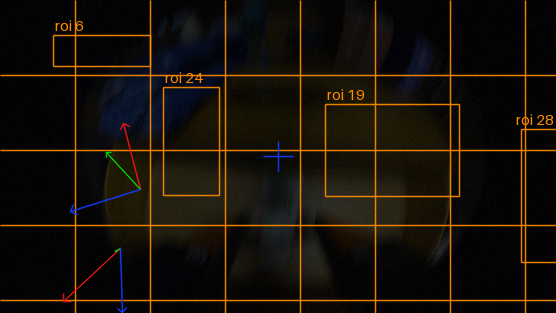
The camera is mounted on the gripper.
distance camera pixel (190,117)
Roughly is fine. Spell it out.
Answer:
nine centimetres
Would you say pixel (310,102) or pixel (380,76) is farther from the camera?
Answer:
pixel (380,76)
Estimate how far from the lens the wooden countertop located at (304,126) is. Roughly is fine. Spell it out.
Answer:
nine centimetres
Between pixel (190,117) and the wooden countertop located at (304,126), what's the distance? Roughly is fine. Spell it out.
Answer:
nine centimetres
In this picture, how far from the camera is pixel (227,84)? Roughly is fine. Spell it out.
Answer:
eleven centimetres
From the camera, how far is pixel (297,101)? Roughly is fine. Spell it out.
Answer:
ten centimetres
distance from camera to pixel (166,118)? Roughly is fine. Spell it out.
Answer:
seven centimetres
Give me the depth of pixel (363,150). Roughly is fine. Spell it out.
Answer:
eight centimetres
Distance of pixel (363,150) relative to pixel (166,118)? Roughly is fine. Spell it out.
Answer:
thirteen centimetres
